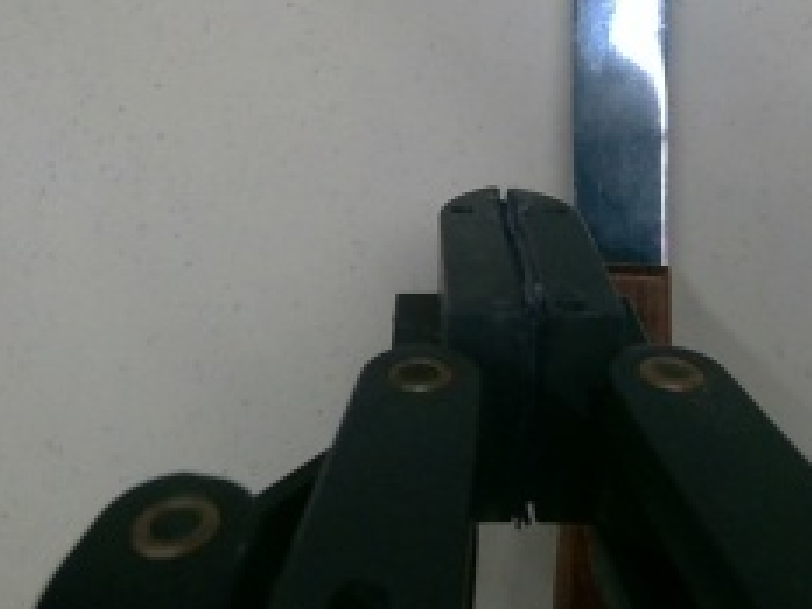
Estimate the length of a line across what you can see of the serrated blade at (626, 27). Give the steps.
Actual size: about 1.4 cm
Opposite edges: (574, 26), (665, 28)
Size in pixels = sqrt((665 - 574)^2 + (28 - 26)^2) = 91 px
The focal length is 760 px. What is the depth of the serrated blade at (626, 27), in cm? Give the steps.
Depth = focal length * actual size / size in pixels = 760 * 1.4 / 91 = 11.7 cm
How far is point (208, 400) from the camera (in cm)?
11.6
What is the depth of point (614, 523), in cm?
7.1
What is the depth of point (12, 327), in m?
0.123
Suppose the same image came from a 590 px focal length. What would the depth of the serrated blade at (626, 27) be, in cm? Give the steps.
Depth = focal length * actual size / size in pixels = 590 * 1.4 / 91 = 9.1 cm
